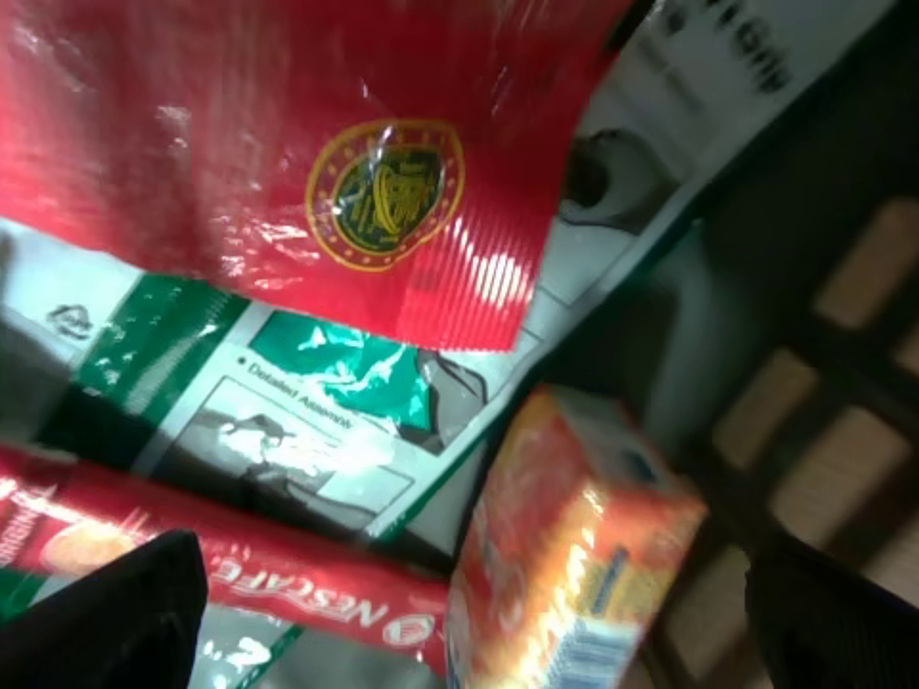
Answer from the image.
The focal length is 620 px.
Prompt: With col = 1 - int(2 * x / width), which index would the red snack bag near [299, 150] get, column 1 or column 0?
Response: column 1

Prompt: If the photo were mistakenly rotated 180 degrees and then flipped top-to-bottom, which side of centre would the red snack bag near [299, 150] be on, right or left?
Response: right

